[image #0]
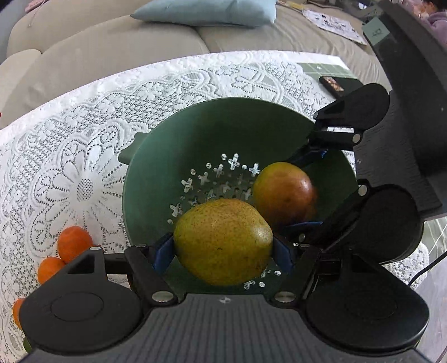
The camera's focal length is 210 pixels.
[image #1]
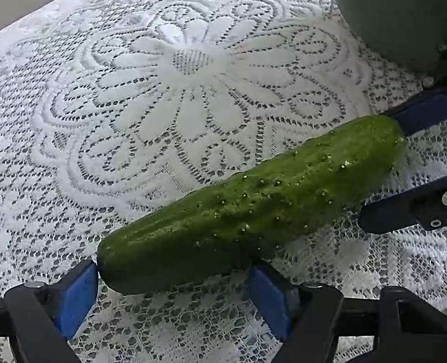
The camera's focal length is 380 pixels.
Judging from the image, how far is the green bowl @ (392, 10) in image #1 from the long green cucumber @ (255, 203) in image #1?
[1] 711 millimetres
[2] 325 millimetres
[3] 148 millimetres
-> [3] 148 millimetres
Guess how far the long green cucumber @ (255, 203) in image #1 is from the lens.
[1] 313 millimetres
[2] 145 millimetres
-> [2] 145 millimetres
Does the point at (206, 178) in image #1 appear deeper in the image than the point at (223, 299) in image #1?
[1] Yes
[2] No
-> [1] Yes
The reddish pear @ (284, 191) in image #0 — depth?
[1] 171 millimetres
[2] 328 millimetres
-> [1] 171 millimetres
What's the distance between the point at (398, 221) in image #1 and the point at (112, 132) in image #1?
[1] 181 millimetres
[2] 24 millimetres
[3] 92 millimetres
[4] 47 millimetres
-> [1] 181 millimetres
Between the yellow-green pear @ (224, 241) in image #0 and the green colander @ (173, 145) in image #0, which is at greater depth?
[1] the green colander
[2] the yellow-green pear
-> [1] the green colander
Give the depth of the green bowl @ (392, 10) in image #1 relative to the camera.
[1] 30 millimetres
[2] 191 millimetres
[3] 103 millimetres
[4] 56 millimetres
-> [2] 191 millimetres
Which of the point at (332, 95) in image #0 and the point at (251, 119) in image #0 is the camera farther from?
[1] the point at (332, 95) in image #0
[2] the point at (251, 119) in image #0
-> [1] the point at (332, 95) in image #0
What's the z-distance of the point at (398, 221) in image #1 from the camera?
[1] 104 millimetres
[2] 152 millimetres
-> [2] 152 millimetres
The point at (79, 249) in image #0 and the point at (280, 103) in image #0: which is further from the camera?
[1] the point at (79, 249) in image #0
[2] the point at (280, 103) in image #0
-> [2] the point at (280, 103) in image #0
